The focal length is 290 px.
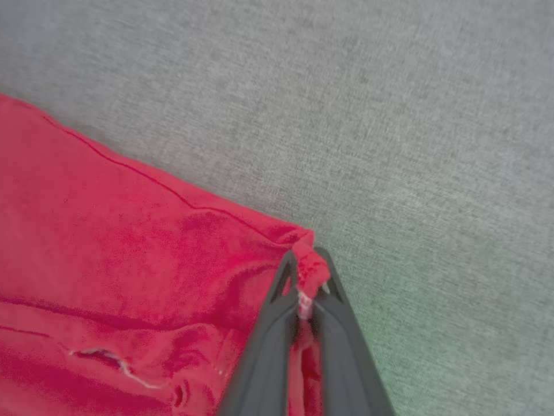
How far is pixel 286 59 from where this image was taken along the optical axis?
13.0 cm

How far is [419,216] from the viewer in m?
0.12

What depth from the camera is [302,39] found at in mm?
131

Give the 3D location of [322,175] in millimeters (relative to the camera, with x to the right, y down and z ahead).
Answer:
(20, -14, 123)

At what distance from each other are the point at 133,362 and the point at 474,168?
0.520ft

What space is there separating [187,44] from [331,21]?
6.8cm

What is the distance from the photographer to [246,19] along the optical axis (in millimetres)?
134

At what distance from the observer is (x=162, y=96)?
132 millimetres

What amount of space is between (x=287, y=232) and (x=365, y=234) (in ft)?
0.11

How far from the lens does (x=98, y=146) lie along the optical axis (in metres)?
0.12

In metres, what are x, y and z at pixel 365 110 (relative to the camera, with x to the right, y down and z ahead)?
(0.039, -0.043, 0.125)

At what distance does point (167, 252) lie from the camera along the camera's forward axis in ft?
0.38

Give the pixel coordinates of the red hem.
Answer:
(299,237)

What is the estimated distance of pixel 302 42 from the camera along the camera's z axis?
0.13 metres

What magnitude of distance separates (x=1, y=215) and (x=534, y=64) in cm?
24.7
